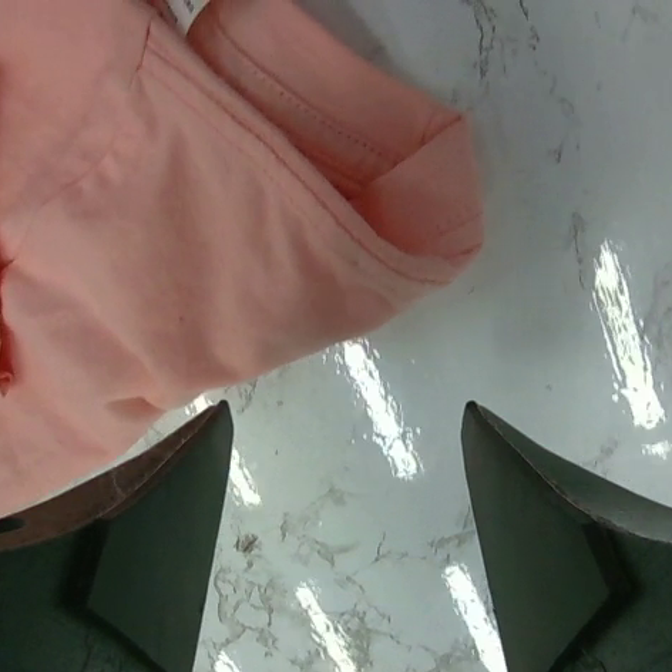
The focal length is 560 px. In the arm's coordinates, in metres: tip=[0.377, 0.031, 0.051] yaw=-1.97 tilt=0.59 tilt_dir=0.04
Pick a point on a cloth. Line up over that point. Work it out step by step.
Cloth: pixel (148, 214)
Going straight down, the gripper lands at: (378, 369)
Offset right in the image ≈ -0.066 m
Offset up in the image ≈ 0.051 m
Image right, in the arm's axes = (cos(yaw), sin(yaw)) = (cos(-1.97), sin(-1.97)) = (-0.389, -0.921)
Image up, in the arm's axes = (-sin(yaw), cos(yaw)) = (0.921, -0.389)
Move = offset right × image right + offset up × image up = -0.066 × (-0.389, -0.921) + 0.051 × (0.921, -0.389) = (0.073, 0.041) m
Goal = tip + move = (0.377, 0.031) + (0.073, 0.041) = (0.450, 0.072) m
Length of the move = √(0.073² + 0.041²) = 0.084 m
Lined up already (within 0.02 m)? 0.084 ≥ 0.02, so no
